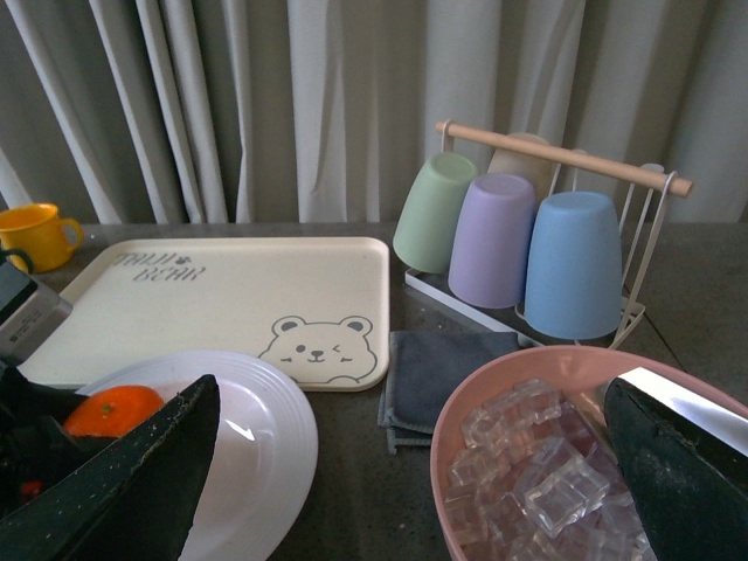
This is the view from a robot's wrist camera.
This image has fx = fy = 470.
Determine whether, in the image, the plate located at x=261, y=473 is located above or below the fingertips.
Below.
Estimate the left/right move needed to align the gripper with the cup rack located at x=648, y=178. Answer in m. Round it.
0.21 meters to the right.
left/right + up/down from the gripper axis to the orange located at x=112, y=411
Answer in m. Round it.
0.19 meters to the left and 0.16 meters down.
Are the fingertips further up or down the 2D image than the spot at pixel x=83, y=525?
Up.
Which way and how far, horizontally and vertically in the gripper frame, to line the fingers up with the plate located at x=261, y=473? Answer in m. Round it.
0.09 meters to the left and 0.21 meters down.
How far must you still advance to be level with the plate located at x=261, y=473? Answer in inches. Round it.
~6 inches.
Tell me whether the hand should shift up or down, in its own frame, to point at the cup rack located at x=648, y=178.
Down.
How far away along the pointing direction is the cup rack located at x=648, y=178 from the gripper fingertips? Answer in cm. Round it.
~28 centimeters.
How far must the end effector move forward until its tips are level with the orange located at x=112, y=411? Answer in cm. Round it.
~15 centimeters.
